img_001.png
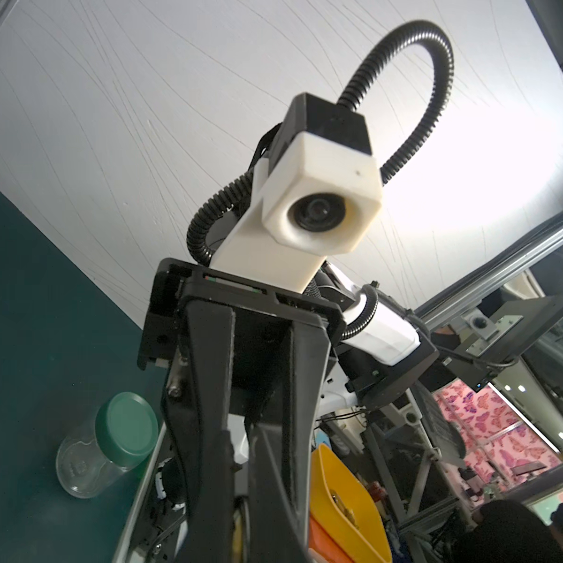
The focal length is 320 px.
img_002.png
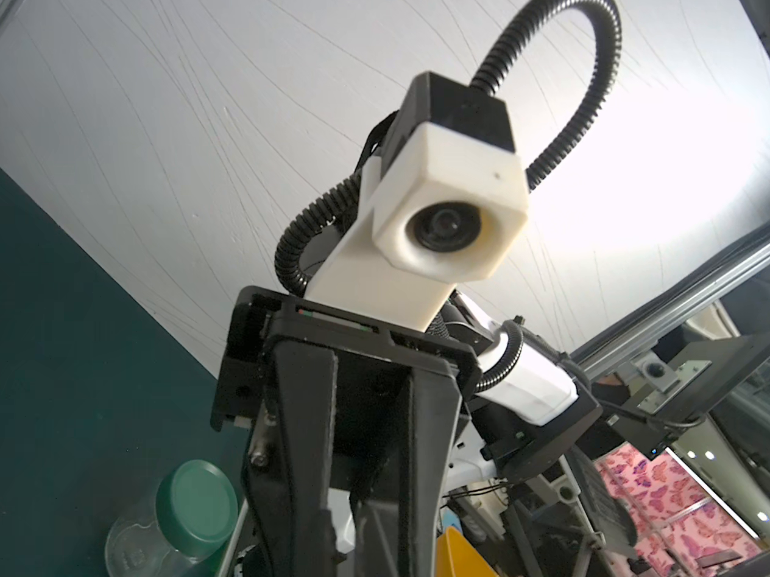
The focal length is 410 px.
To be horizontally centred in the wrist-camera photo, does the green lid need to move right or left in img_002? Right.
